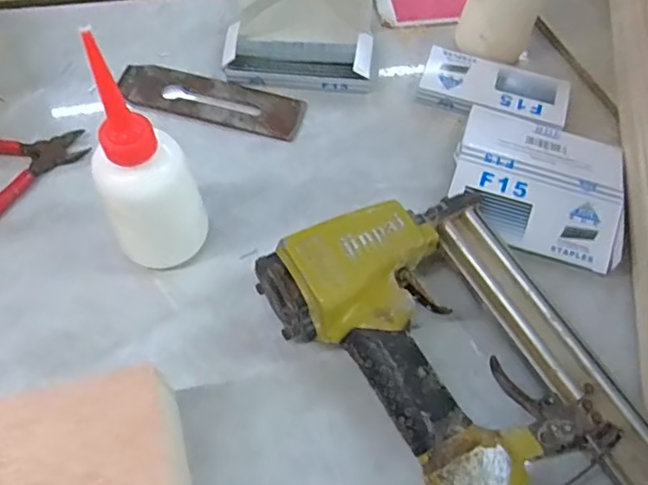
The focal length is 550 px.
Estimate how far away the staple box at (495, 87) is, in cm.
47.3
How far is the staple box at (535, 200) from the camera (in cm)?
42.4
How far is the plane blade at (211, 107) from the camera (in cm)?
46.5
